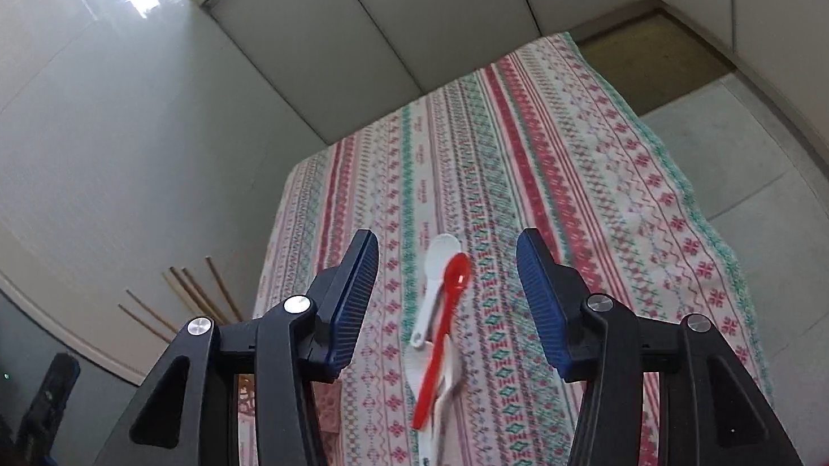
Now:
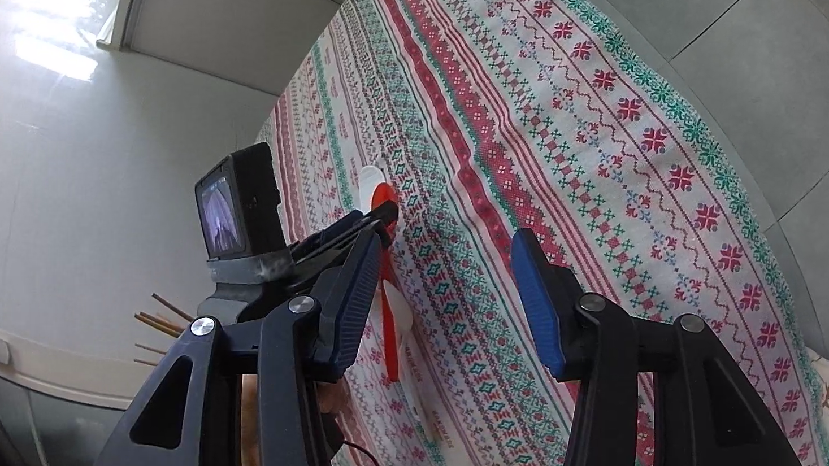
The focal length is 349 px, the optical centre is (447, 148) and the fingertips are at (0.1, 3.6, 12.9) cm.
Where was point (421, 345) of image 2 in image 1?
[457, 401]
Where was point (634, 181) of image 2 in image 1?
[686, 295]
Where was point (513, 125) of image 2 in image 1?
[604, 239]
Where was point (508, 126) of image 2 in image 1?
[599, 238]
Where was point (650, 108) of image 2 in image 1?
[704, 249]
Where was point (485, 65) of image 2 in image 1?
[586, 188]
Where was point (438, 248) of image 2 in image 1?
[507, 320]
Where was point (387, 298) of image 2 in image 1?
[436, 355]
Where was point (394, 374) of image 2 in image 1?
[418, 426]
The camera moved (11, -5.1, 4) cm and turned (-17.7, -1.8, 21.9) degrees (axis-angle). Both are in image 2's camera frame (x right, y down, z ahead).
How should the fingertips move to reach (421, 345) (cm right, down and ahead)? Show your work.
Match in image 1: (457, 401)
Lens distortion: too large to triangulate
Estimated depth ≈ 27.0 cm
Right of the camera ≈ -2.3 cm
Down from the camera ≈ 17.2 cm
Offset = (right, down, depth) - fingertips = (-2.3, 17.2, 27.0) - (0.1, 3.6, 12.9) = (-2.4, 13.6, 14.1) cm
Is that point where the fingertips would close? no
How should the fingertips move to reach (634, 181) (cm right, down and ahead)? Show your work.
Match in image 1: (686, 295)
Lens distortion: too large to triangulate
Estimated depth ≈ 18.8 cm
Right of the camera ≈ 11.2 cm
Down from the camera ≈ 2.0 cm
Offset = (right, down, depth) - fingertips = (11.2, 2.0, 18.8) - (0.1, 3.6, 12.9) = (11.1, -1.6, 5.9) cm
Is that point where the fingertips would close? no
